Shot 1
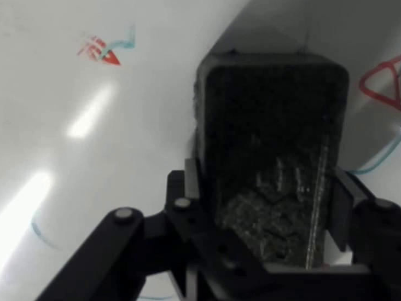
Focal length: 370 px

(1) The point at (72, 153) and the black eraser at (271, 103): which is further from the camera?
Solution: It would be the point at (72, 153).
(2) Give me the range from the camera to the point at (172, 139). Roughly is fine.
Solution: About 0.16m.
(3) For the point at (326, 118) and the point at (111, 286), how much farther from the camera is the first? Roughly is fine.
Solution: I'd say 0.04m.
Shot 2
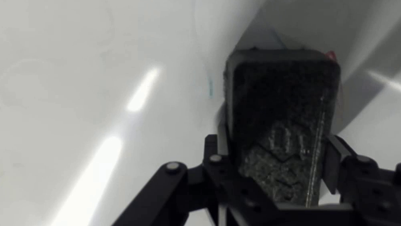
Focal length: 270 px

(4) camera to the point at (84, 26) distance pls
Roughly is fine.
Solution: Close to 0.14m.
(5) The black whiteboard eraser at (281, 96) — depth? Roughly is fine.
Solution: The depth is 0.12m.
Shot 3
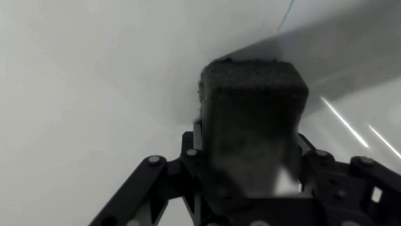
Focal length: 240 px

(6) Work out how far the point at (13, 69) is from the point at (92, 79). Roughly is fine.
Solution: About 0.04m, straight-line.
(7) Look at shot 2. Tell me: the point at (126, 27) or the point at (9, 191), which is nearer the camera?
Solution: The point at (126, 27) sits closer.
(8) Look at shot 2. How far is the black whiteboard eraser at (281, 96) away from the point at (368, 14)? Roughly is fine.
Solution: About 0.07m, straight-line.
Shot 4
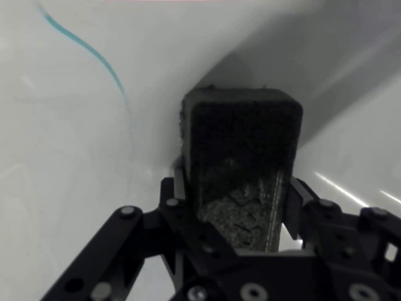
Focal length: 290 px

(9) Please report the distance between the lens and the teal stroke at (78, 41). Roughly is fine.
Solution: Approximately 0.12m.
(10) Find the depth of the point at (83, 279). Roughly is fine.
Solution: It's about 0.08m away.
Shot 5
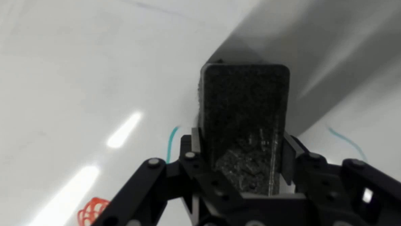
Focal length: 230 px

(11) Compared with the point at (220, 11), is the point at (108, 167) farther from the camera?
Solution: yes
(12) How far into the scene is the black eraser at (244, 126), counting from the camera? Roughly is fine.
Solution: Looks like 0.14m.
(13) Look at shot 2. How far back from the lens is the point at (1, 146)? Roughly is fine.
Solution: Looks like 0.17m.
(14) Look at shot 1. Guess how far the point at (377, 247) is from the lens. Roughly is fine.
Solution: 0.10m.
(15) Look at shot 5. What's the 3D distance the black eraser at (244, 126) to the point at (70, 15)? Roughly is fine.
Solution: Around 0.13m, point to point.
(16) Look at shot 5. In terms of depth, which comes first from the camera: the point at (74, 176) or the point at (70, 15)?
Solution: The closer one is the point at (70, 15).
